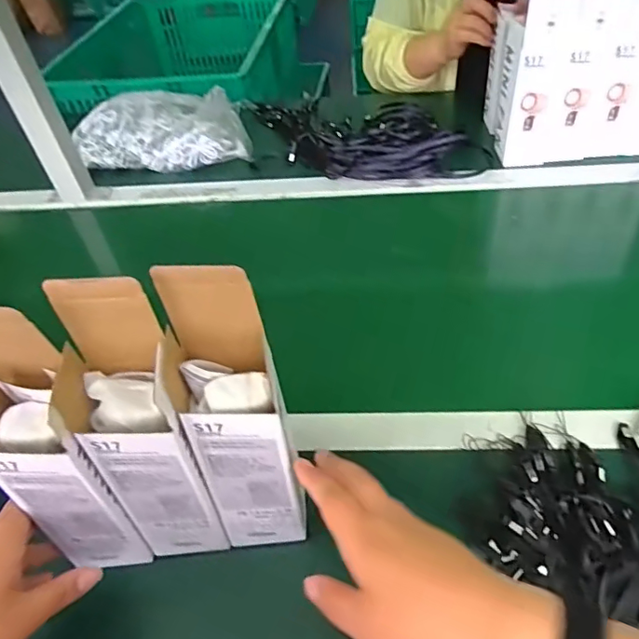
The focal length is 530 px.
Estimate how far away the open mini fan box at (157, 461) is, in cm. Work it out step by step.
Edges: (78, 278), (166, 556)
Actual span ≈ 20.5 cm
Span in pixels = √((166 - 78)² + (556 - 278)²) = 292 px
Distance from the camera = focal length · actual span / span in pixels = 530 · 20.5 / 292 = 37.2 cm
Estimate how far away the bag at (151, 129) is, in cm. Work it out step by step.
Edges: (72, 139), (244, 126)
Actual span ≈ 29.4 cm
Span in pixels = √((244 - 72)² + (139 - 126)²) = 172 px
Distance from the camera = focal length · actual span / span in pixels = 530 · 29.4 / 172 = 90.6 cm
